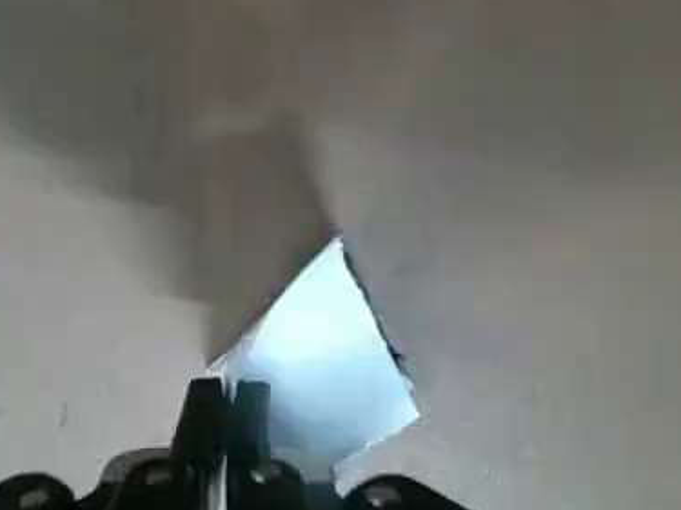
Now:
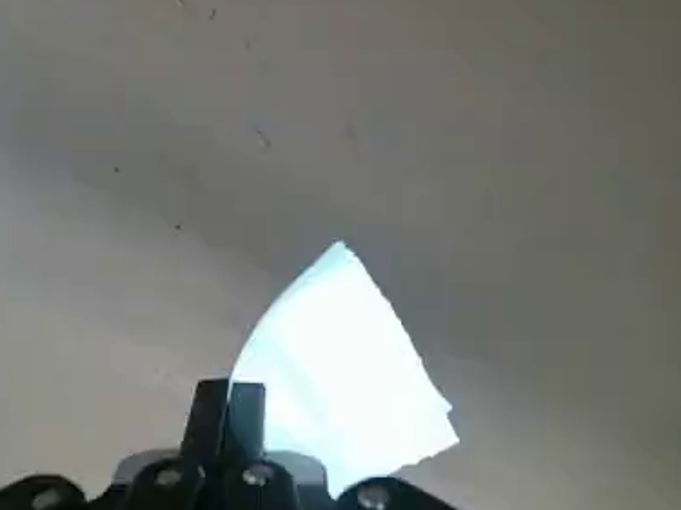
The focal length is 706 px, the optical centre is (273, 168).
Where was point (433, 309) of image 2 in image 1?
out of view
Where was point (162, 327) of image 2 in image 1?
out of view
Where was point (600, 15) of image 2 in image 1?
out of view
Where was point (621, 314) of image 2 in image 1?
out of view
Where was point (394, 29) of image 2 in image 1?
[481, 332]
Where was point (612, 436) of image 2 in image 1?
out of view
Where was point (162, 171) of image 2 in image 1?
out of view
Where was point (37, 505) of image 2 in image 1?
on the gripper
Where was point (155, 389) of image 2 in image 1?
out of view
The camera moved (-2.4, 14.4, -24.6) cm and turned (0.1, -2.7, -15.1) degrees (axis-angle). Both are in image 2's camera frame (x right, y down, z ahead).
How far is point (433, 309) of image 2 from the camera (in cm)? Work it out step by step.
Same point in image 1: out of view, so can't triangulate
Estimated depth: about 49.2 cm
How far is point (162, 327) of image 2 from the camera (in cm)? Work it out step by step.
Same point in image 1: out of view, so can't triangulate
Estimated depth: about 50.0 cm
